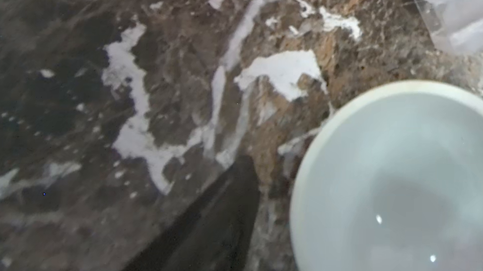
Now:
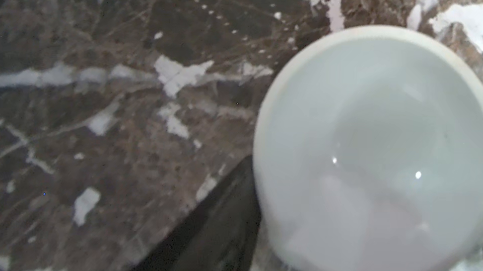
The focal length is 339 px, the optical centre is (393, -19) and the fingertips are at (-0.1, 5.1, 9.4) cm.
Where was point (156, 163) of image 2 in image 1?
out of view
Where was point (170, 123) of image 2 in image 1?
out of view
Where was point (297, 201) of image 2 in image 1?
out of view
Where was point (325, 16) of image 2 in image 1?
[129, 97]
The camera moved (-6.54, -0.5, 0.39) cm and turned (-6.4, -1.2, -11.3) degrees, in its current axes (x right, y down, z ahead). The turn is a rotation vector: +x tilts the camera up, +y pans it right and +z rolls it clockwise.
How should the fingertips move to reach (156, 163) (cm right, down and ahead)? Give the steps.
In image 1: out of view, so can't triangulate
Estimated depth ≈ 10.8 cm
Right of the camera ≈ -7.6 cm
Down from the camera ≈ 5.4 cm
Offset = (right, down, depth) - fingertips = (-7.6, 5.4, 10.8) - (-0.1, 5.1, 9.4) = (-7.5, 0.3, 1.4) cm
Between the fingers? no
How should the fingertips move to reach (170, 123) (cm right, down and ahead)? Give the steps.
In image 1: out of view, so can't triangulate
Estimated depth ≈ 10.8 cm
Right of the camera ≈ -7.1 cm
Down from the camera ≈ 4.2 cm
Offset = (right, down, depth) - fingertips = (-7.1, 4.2, 10.8) - (-0.1, 5.1, 9.4) = (-7.0, -0.9, 1.4) cm
Between the fingers? no
